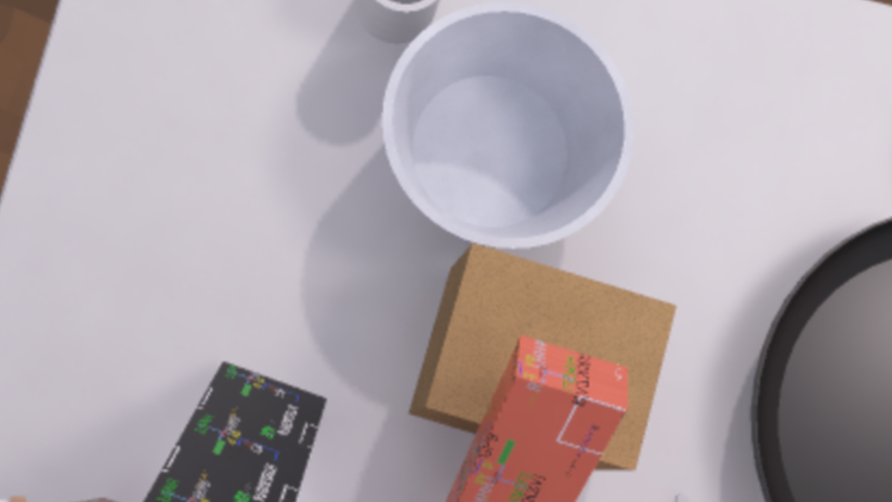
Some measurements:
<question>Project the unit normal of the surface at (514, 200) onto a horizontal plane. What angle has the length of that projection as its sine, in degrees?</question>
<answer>0°</answer>
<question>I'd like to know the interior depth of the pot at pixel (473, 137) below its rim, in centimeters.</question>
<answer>5.6 cm</answer>
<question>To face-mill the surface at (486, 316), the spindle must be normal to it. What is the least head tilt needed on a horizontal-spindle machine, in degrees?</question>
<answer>90°</answer>
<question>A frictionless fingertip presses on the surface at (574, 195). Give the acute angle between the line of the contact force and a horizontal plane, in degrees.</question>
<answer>16°</answer>
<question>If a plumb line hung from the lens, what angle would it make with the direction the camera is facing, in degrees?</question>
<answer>12°</answer>
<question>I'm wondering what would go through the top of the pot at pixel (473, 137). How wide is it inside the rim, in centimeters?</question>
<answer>11.5 cm</answer>
